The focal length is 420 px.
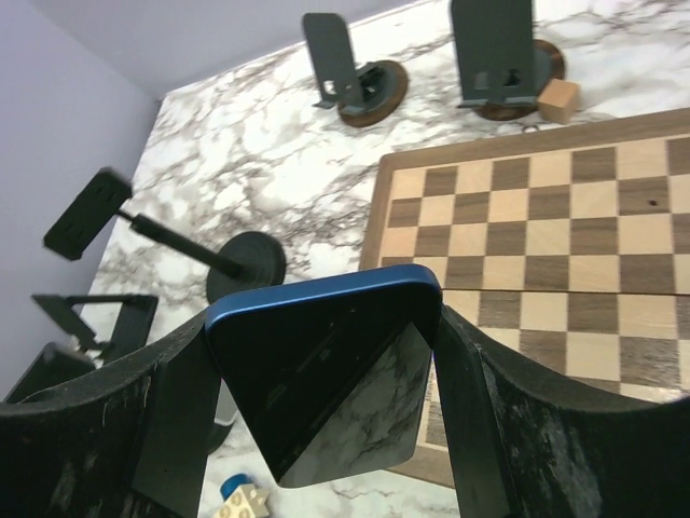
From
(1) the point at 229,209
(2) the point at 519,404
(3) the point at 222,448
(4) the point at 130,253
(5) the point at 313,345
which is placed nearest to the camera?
(2) the point at 519,404

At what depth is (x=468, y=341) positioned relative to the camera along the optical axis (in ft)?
0.35

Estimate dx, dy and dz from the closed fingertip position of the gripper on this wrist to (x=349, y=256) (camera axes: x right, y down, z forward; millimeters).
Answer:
(8, -25, 290)

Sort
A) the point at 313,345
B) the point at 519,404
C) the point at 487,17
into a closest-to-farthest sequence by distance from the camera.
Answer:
the point at 519,404, the point at 313,345, the point at 487,17

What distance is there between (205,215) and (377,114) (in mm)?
276

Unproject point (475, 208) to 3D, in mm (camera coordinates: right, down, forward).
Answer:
(108, -44, 358)

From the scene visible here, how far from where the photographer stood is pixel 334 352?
0.428 ft

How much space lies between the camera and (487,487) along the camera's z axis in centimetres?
9.0

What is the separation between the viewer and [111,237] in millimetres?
698

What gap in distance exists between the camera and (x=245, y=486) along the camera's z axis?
0.37 m

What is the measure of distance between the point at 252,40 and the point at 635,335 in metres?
0.65

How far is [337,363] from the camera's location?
0.439 ft

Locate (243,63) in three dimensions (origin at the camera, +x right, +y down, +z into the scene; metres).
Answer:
(-0.174, -0.330, 0.700)

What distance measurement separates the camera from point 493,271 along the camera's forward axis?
331 mm

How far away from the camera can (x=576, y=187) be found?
1.059ft

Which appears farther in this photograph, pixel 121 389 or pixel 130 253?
pixel 130 253

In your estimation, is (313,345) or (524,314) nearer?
(313,345)

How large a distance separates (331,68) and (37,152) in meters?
0.51

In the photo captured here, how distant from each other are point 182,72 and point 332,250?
0.52 meters

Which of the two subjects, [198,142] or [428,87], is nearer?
[428,87]

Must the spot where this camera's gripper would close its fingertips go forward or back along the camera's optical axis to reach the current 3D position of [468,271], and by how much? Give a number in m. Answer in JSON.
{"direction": "forward", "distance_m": 0.192}

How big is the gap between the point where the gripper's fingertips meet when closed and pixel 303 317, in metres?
0.03

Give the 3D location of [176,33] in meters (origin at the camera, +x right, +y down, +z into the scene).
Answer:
(-0.275, -0.364, 0.671)

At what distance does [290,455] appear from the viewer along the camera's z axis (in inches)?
6.49

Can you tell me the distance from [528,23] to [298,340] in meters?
0.33

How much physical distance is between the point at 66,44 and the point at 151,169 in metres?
0.25

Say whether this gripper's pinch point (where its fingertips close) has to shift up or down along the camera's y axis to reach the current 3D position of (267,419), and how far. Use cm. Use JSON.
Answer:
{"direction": "down", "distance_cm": 3.5}
